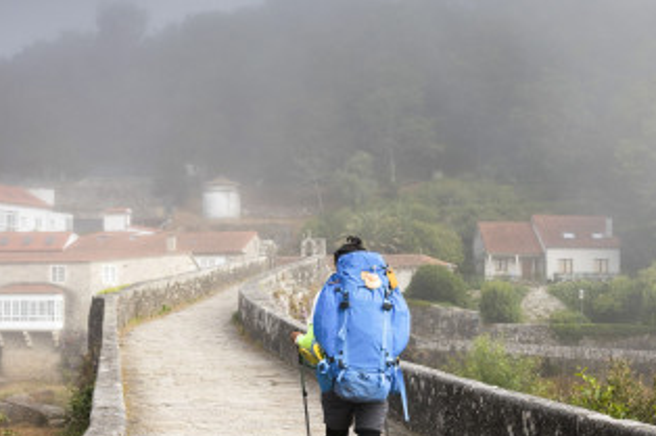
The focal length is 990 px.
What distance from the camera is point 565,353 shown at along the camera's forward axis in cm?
3832

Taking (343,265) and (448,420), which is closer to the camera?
(343,265)

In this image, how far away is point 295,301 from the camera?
1072 inches

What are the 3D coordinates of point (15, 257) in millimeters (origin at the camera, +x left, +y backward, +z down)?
(19755, -63085, 2567)

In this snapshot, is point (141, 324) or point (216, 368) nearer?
point (216, 368)

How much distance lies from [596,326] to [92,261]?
30189mm

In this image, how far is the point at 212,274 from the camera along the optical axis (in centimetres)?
3124

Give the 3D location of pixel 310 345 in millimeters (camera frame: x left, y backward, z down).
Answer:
(109, -6046, 785)

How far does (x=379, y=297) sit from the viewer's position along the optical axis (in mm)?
5840

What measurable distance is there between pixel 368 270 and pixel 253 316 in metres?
13.2

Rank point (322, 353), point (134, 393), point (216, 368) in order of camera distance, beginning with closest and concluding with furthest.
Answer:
1. point (322, 353)
2. point (134, 393)
3. point (216, 368)

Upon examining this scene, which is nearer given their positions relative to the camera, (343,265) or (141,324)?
(343,265)

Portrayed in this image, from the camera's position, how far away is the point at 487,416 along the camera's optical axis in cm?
795

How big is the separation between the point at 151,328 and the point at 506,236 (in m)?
60.6

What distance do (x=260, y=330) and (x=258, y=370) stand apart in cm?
348

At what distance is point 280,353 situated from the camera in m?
15.9

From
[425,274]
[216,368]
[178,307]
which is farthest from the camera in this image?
[425,274]

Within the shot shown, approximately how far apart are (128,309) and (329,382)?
16014 millimetres

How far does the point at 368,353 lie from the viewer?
18.8ft

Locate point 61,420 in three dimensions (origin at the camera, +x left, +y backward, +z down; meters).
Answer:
(3.44, -12.67, 2.62)

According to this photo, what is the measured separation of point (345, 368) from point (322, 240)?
70.9m

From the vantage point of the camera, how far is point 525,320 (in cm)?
5917

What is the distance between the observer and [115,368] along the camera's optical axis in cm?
1018
